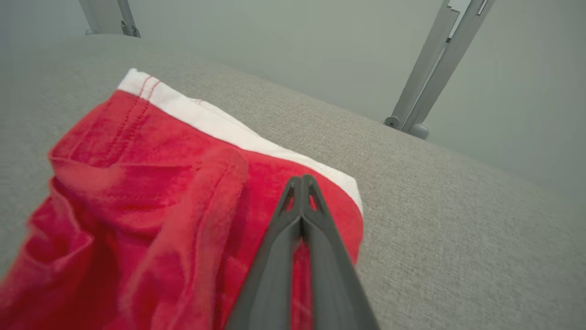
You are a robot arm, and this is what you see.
Query: Give the depth of pixel (511, 198) relative to the camera. Round it. Spell it out.
Result: Eight inches.
Query: Please compute the straight-line distance between pixel (511, 198) and pixel (525, 81). Round it. Spell it out.
Result: Thirteen inches.
Query: Straight-line distance, pixel (425, 311) to pixel (71, 209)? Round it. Spell it out.
Result: Seven inches.
Query: For this image, determine the depth of pixel (71, 209). Round it. Spell it out.
Result: Four inches.
Query: How distant is pixel (357, 24) from pixel (254, 80)? Round it. Spell it out.
Result: Twelve inches.
Query: Depth to pixel (425, 311), please. Round it. Spell it out.
Result: Five inches.
Query: Distance from camera: which is greater, pixel (366, 71) or pixel (254, 80)?
Result: Pixel (366, 71).
Query: i need the depth for pixel (357, 24)
Round it. Spell it out.
Result: Nineteen inches.
